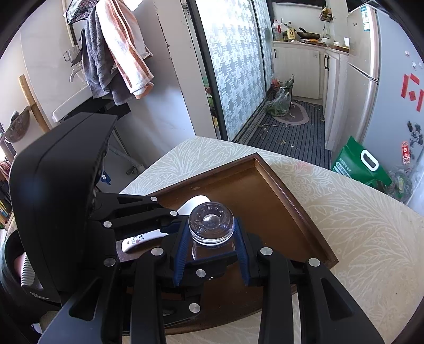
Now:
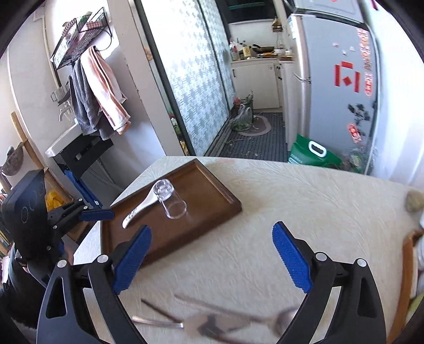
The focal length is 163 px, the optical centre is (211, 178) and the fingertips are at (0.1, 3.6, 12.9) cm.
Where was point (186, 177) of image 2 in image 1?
[237, 182]
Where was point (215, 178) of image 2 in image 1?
[291, 197]
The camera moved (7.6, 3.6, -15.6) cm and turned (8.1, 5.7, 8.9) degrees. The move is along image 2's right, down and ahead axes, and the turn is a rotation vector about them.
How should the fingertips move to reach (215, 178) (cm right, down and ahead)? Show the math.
Same point in image 1: (291, 197)
Lens distortion: too large to triangulate
Estimated depth ≈ 32.0 cm
Right of the camera = (x - centre x) · depth / focal length = (215 - 211) · 32.0 / 163 = 0.8 cm
Down from the camera = (y - centre y) · depth / focal length = (178 - 178) · 32.0 / 163 = 0.0 cm
Offset = (right, down, depth) - fingertips = (0.8, 0.0, 32.0) - (0.1, 3.6, 12.9) = (0.7, -3.6, 19.1) cm
Between the fingers? no
